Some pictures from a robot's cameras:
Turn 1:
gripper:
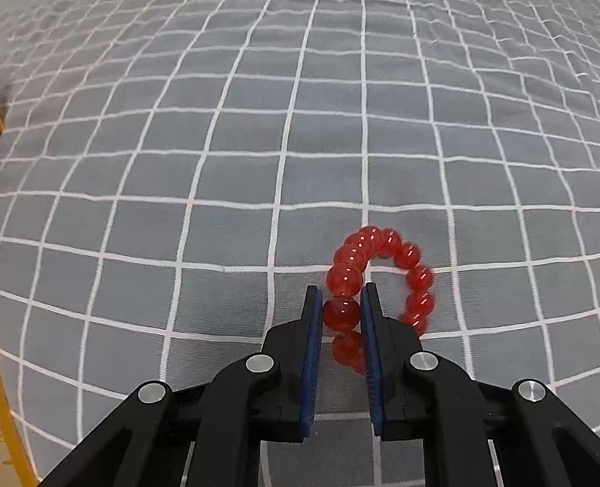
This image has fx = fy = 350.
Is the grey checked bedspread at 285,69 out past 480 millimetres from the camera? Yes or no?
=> No
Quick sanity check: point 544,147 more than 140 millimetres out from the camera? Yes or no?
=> Yes
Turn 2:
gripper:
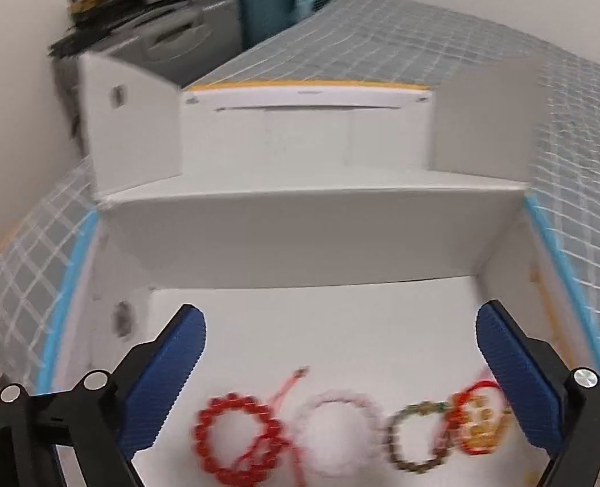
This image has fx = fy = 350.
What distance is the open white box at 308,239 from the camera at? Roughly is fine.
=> That's 270 millimetres.
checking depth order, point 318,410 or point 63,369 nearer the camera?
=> It looks like point 63,369 is nearer.
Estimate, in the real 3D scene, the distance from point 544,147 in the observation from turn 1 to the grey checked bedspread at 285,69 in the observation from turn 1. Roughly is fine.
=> They're about 208 millimetres apart.
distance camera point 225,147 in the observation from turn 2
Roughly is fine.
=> Somewhere near 439 millimetres.
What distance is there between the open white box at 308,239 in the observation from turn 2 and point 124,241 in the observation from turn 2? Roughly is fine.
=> Around 152 millimetres.
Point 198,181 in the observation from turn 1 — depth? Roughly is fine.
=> 199 millimetres.
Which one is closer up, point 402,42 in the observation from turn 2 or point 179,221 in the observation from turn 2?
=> Should be point 179,221 in the observation from turn 2.
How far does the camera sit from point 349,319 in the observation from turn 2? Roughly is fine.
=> Somewhere near 301 millimetres.
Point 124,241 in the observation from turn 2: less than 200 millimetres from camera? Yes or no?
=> No
